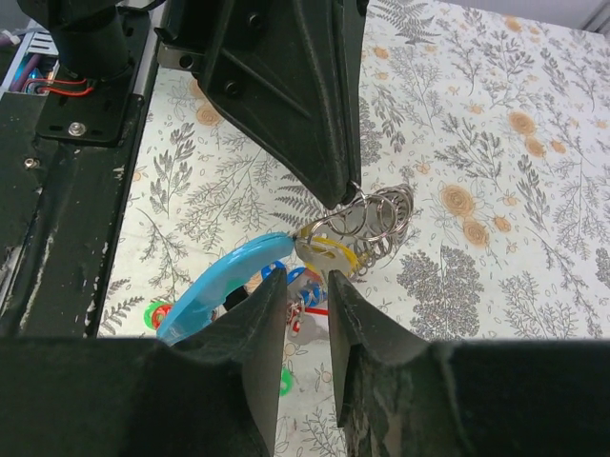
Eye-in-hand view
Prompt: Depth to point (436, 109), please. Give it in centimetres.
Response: 46.6 cm.

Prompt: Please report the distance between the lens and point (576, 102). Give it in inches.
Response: 21.0 in.

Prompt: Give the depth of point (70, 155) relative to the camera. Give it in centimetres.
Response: 33.7 cm.

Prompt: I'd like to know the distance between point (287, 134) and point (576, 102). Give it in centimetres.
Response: 56.9 cm.

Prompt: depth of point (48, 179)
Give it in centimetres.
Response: 32.1 cm.

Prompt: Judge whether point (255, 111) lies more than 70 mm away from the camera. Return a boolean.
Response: True

